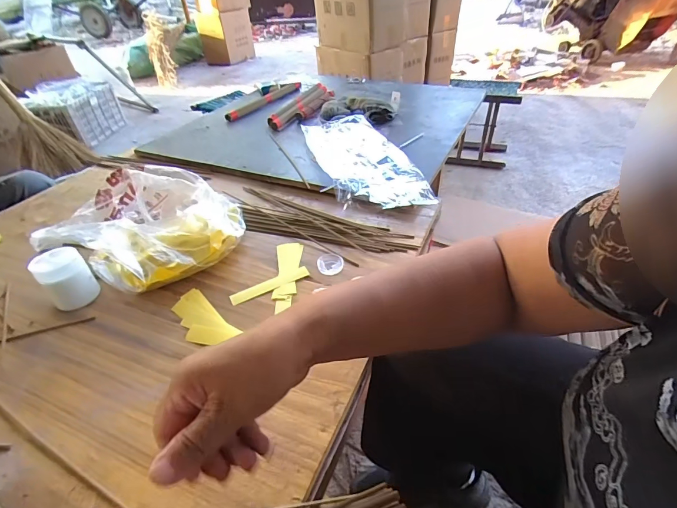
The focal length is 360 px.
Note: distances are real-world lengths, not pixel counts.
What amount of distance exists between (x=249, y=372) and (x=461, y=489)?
21.90 inches

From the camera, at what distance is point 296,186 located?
691mm

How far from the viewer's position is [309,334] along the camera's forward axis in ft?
0.775

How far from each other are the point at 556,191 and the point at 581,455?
1457 millimetres

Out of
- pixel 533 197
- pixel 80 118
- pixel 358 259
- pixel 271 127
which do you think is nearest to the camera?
pixel 358 259

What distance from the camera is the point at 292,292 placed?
48.9 cm

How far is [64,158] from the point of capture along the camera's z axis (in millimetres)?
1757

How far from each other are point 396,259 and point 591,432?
0.339 m

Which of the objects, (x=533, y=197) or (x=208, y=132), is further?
(x=533, y=197)

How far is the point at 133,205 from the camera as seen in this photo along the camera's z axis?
636mm

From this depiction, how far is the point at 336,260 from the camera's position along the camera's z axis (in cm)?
52.9

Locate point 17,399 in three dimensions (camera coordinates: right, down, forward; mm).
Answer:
(-343, 156, 388)

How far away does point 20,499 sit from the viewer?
0.310 meters

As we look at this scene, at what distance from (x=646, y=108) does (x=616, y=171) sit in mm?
735

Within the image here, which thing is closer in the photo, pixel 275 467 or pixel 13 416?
pixel 275 467

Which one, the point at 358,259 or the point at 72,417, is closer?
the point at 72,417

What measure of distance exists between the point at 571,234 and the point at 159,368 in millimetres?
418

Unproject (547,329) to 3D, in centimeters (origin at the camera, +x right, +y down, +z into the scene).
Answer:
(17.2, 6.2, 29.8)

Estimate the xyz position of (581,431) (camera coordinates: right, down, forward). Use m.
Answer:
(0.150, 0.109, 0.224)

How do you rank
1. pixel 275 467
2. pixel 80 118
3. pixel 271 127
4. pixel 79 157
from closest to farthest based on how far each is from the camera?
1. pixel 275 467
2. pixel 271 127
3. pixel 79 157
4. pixel 80 118

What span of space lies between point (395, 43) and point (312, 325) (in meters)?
1.881

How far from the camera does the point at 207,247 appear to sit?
1.667 feet

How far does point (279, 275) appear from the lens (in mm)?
512
